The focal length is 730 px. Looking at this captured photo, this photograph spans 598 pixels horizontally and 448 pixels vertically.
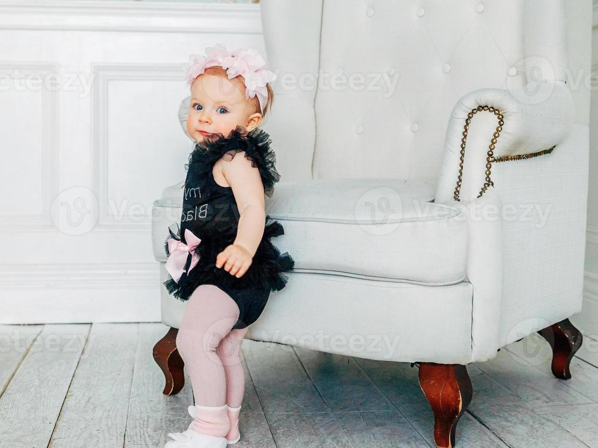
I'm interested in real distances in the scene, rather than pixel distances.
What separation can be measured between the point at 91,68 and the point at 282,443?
135 centimetres

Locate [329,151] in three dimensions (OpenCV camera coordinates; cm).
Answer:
(7, -18, 181)

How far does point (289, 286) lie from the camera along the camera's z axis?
1267 mm

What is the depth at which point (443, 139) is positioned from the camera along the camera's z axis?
1.69 meters

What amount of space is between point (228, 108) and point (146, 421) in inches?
22.9

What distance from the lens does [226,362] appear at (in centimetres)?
124

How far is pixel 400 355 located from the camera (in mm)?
1181

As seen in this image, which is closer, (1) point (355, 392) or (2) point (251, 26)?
(1) point (355, 392)

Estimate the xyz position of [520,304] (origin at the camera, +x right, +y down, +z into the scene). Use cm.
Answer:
(39, 14, 130)

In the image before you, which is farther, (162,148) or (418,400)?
(162,148)

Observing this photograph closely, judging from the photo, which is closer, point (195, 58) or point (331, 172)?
point (195, 58)

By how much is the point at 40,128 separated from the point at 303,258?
120 centimetres

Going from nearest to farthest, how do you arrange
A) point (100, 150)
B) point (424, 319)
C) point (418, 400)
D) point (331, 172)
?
point (424, 319)
point (418, 400)
point (331, 172)
point (100, 150)

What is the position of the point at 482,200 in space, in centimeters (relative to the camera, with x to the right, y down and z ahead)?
(30, -4, 120)

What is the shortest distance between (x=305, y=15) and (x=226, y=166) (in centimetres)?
78

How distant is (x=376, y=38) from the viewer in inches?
71.2

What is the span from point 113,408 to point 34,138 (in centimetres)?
104

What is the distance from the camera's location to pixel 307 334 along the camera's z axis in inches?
49.5

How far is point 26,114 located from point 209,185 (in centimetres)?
113

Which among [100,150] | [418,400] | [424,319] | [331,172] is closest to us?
[424,319]

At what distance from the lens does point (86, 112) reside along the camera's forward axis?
211 cm

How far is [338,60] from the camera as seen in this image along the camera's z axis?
6.02 ft

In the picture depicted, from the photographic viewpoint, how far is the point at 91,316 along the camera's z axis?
2.13 metres
